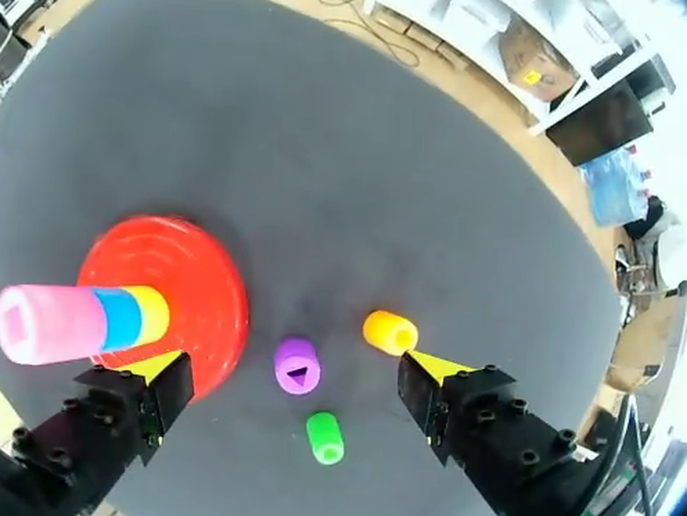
Prompt: The purple cylinder at column 298, row 364 is how far from the camera, in cm? Digits only.
Response: 19.2

Prompt: From where this photo was taken, how far away is point column 536, row 192, in cm? Digits only.
Response: 31.4

Prompt: Checking: how far is point column 324, row 398 from the purple cylinder at column 298, row 364, in cm? Digits only.
Response: 7.6

Prompt: what depth is point column 71, row 153 at
(in cm) Digits only.
Response: 20.5

Prompt: Could you check if point column 382, row 81 is closer to the camera than 40 cm? True or false?
Response: true

Prompt: Work out how far point column 364, row 423 is from the camera's viewpoint. (in cm) Digits only.
Response: 24.9

Prompt: From where this photo was taken, how far away is point column 324, row 398, in cm? Digits only.
Response: 24.4

Prompt: What's the z-distance of point column 349, row 149 from the camera, in cm? Digits only.
Response: 26.8

